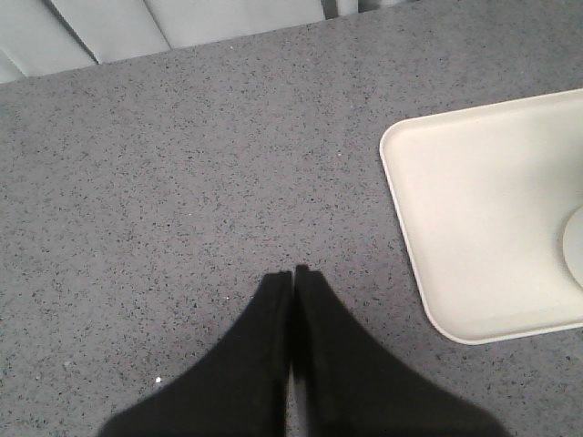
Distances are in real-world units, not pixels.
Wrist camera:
Operator: Tell me the distance between point (218,224) and point (479,26). A rough figure will do.
Robot: Approximately 37 cm.
Operator: In terms of depth, which comes first from the camera: point (319,100) or point (456,192)?
Robot: Point (456,192).
Operator: please estimate depth for point (204,253)
A rough figure will do.
Robot: Approximately 42 cm.
Operator: How far does point (439,317) lie from the point of view of this shot? A rough figure will do.
Robot: Approximately 38 cm.
